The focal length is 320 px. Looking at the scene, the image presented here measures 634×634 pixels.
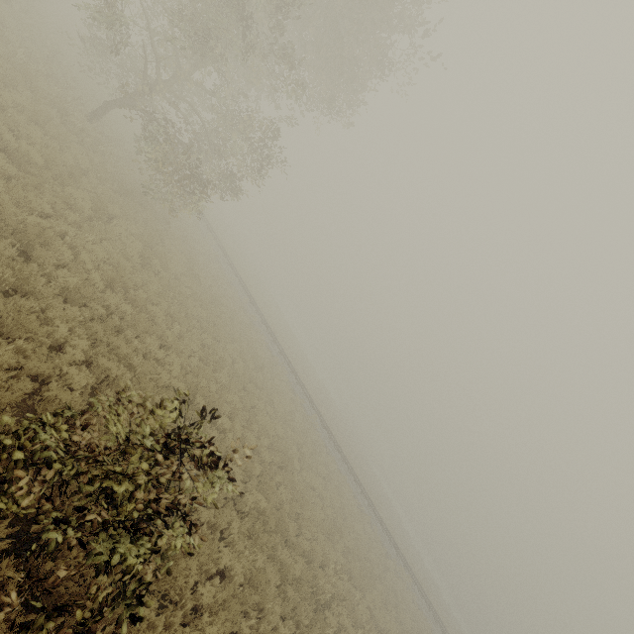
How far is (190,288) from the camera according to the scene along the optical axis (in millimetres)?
16656

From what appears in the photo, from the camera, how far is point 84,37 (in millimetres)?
17562

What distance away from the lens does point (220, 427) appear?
11.1 meters

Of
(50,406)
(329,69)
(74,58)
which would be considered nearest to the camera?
(50,406)

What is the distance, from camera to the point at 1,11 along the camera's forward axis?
13352 millimetres

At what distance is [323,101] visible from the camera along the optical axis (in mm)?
18516

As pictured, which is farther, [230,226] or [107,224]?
[230,226]

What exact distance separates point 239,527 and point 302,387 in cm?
1989

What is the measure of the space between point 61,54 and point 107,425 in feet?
80.9

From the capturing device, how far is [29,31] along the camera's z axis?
1448cm

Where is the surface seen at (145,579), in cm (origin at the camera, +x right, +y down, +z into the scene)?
(-207, 315, 381)

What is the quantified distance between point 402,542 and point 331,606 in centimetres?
3019

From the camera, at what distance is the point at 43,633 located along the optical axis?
376 centimetres

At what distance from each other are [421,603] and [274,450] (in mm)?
21680

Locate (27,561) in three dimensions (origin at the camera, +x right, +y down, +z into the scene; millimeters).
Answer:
(-3610, 3042, 3949)

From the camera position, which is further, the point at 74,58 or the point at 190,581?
the point at 74,58

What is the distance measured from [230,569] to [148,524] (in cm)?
525

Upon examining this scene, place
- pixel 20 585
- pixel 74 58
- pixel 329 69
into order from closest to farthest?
pixel 20 585 < pixel 329 69 < pixel 74 58

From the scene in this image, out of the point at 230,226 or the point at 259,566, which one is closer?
the point at 259,566

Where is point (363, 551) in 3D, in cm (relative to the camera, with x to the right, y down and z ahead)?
(263, 1340, 1812)

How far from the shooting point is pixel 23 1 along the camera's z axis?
17.1 metres
